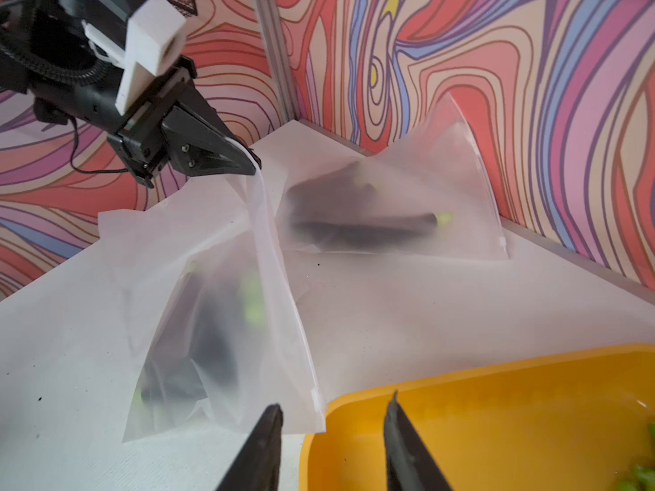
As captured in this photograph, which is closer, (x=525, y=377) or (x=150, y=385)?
(x=525, y=377)

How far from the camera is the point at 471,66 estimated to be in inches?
15.92

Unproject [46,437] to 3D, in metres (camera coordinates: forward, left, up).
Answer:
(0.369, 0.340, -0.218)

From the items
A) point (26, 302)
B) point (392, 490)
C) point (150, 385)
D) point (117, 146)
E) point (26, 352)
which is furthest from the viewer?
point (26, 302)

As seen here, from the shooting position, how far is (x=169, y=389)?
380mm

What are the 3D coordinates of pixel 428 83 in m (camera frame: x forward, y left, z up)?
(0.464, -0.158, 0.235)

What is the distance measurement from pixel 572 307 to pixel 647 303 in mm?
86

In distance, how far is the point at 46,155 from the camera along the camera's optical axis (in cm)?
52.3

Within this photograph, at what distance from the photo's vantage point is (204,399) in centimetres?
36.4

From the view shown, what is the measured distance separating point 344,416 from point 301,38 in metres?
0.653

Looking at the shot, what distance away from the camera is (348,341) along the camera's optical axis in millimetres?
375

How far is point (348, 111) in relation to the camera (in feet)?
2.087

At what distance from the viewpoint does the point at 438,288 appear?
1.317ft

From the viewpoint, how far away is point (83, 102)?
0.265 metres

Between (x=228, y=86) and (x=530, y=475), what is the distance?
2.509ft

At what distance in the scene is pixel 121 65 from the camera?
0.726 ft

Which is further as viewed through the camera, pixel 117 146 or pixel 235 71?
pixel 235 71

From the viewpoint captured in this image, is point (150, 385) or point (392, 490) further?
point (150, 385)

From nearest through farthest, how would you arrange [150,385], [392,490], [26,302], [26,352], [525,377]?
[392,490] < [525,377] < [150,385] < [26,352] < [26,302]

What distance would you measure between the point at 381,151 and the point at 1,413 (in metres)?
0.699

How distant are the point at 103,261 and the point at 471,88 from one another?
2.163 feet

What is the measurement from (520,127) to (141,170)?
45.5 centimetres

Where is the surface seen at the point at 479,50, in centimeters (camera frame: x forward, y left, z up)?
(38.8, -19.9, 23.7)
